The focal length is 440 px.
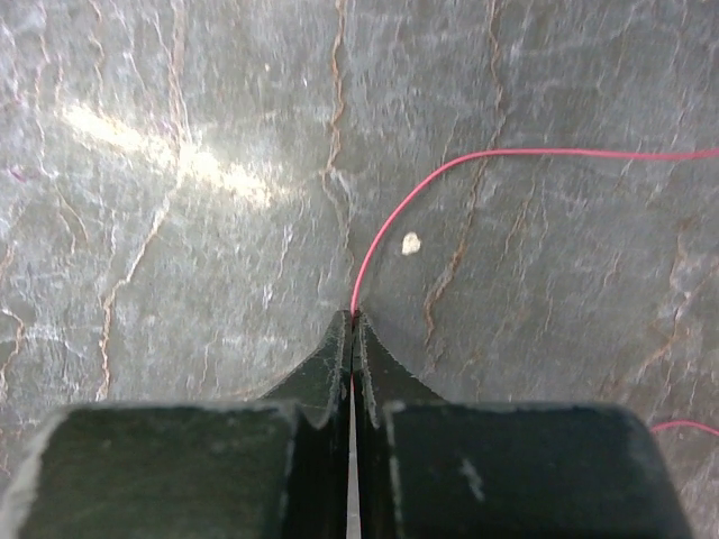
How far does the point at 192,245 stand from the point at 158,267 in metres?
0.014

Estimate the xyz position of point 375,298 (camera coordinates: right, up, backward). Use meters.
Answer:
(0.006, -0.010, -0.151)

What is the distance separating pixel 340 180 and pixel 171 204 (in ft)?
0.180

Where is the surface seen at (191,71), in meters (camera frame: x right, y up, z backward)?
(-0.049, 0.059, -0.129)

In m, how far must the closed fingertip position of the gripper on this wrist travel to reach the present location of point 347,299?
0.008

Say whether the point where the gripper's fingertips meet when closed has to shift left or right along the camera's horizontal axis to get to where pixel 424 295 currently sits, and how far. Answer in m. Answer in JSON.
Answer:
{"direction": "right", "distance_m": 0.025}

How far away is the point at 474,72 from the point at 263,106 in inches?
2.54

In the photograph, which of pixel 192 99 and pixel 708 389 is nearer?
pixel 192 99

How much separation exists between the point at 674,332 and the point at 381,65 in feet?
0.460

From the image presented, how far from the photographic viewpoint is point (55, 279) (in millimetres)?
145

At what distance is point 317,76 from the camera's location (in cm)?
13.1

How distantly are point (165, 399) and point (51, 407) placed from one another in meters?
0.042

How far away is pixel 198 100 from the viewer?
131 mm

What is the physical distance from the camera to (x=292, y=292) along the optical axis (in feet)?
0.491

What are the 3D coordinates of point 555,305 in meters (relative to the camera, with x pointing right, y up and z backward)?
(0.070, -0.013, -0.154)

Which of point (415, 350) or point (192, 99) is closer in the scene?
point (192, 99)

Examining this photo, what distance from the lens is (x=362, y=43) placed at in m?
0.128

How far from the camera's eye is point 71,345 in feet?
0.501

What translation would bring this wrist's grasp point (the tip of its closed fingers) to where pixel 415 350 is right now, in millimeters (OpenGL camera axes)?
(23, -11, -8)

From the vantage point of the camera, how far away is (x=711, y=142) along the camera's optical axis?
0.458 feet

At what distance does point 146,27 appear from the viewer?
125 millimetres

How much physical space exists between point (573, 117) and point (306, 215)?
0.090m

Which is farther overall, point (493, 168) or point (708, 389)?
point (708, 389)

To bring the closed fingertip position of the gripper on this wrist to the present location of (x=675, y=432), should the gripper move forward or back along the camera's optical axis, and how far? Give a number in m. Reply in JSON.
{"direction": "forward", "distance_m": 0.022}

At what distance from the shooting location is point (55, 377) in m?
0.156
